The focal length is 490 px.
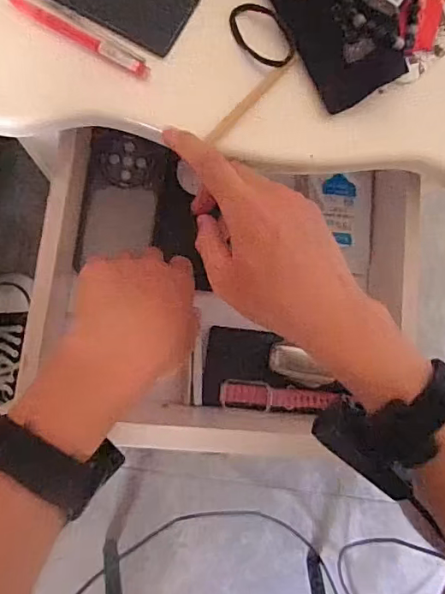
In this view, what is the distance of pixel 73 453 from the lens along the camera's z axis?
0.916 ft

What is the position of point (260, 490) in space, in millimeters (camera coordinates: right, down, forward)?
(64, 314, 861)

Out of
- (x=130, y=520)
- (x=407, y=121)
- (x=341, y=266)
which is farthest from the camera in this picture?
(x=130, y=520)

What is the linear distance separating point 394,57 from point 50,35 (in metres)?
0.271

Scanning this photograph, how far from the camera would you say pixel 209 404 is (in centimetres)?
50.5

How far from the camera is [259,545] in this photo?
33.69 inches

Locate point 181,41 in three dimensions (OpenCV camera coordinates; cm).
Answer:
(-3.3, -20.5, 37.7)

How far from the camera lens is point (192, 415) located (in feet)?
1.643

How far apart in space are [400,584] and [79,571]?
0.499 m

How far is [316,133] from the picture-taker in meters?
0.386

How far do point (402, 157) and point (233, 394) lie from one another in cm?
27.4

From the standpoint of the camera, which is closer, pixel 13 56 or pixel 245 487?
pixel 13 56

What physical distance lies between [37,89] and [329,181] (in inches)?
12.01

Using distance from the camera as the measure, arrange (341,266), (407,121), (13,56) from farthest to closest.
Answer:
(407,121), (13,56), (341,266)

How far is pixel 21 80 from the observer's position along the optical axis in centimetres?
36.1

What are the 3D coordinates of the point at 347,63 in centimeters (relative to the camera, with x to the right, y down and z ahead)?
(10.1, -18.7, 37.5)

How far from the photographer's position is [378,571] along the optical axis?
2.816ft

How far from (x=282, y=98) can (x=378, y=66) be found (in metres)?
0.081

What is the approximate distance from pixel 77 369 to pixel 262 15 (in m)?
0.307

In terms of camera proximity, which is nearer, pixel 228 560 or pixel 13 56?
pixel 13 56

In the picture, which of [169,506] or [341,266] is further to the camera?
[169,506]

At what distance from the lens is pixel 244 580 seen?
850 mm

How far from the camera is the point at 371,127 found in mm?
392
